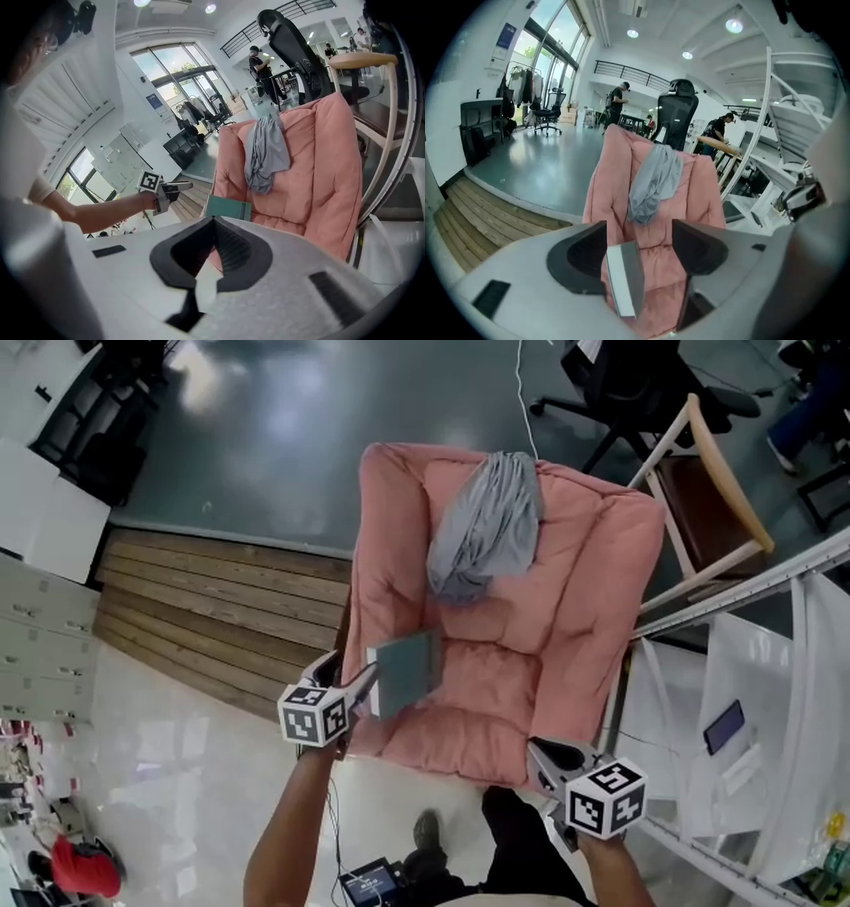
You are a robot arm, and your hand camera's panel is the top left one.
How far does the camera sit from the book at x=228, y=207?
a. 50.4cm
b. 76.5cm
a
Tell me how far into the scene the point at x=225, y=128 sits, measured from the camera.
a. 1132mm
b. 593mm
b
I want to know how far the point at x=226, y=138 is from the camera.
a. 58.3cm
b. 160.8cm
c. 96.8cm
a
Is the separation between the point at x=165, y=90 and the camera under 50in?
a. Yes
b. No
b
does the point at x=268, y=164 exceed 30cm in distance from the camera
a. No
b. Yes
b
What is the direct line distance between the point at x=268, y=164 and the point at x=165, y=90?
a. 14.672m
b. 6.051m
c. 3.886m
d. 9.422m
c
